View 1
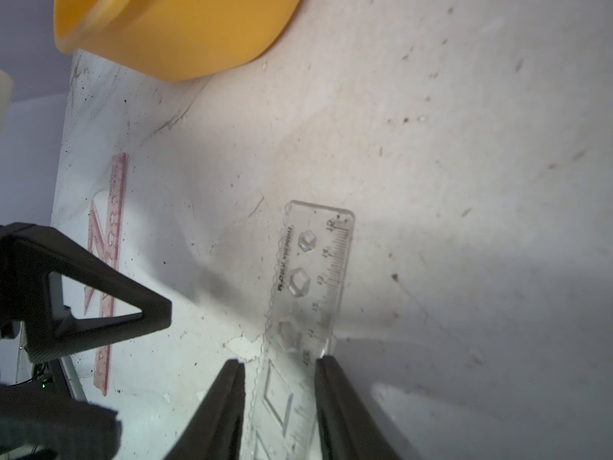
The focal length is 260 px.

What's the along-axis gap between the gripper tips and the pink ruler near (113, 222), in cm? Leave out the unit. 16.2
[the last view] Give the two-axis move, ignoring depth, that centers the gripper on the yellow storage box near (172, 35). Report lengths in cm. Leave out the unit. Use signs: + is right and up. -4.5, 10.6
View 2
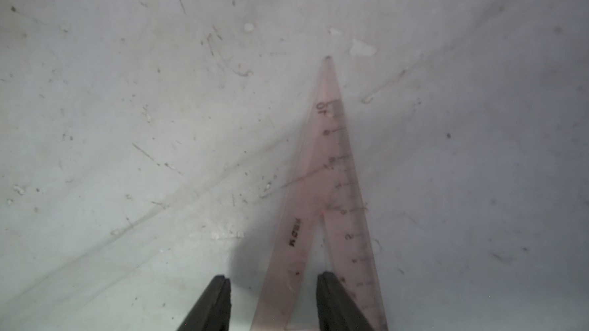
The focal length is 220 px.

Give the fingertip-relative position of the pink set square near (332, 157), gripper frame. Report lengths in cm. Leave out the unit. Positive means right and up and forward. 2.4, 4.9, 1.8
